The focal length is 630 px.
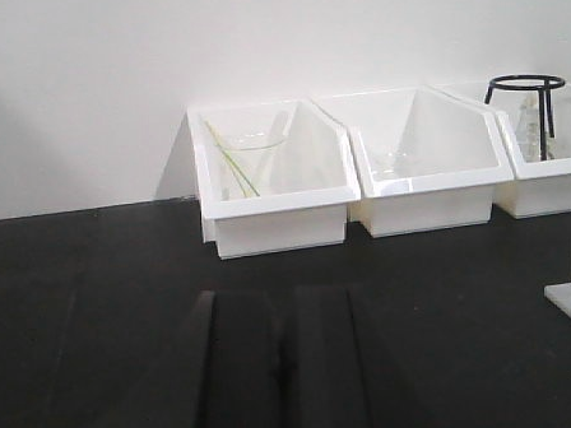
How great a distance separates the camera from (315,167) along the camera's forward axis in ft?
2.300

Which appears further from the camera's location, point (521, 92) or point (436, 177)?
point (521, 92)

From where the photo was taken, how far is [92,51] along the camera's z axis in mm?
736

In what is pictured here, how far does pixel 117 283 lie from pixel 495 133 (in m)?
0.407

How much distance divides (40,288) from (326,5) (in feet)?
1.535

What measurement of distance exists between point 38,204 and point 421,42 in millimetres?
531

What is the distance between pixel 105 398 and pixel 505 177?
42.8cm

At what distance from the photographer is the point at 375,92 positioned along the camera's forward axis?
0.822 m

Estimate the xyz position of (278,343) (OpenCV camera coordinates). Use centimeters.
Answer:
(-0.1, 2.0, 9.9)

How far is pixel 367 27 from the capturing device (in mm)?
790

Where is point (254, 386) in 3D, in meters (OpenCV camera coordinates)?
(-0.004, 0.024, 0.090)

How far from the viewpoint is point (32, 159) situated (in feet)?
2.516

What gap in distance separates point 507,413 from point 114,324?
0.308 metres

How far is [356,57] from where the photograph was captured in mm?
802

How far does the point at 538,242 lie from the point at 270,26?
39.9 cm

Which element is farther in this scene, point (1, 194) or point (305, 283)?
point (1, 194)

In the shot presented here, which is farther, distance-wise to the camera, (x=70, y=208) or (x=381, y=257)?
(x=70, y=208)

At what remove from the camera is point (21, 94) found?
73.7 cm

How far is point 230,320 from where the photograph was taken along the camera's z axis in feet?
0.344

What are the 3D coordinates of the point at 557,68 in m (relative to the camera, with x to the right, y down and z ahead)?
(0.374, -0.201, 0.863)

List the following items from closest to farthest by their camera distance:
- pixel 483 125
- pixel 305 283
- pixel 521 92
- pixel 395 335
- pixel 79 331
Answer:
pixel 395 335
pixel 79 331
pixel 305 283
pixel 483 125
pixel 521 92

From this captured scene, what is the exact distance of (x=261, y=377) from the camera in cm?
9.1

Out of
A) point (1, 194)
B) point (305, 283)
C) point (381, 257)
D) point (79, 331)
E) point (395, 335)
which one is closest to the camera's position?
point (395, 335)
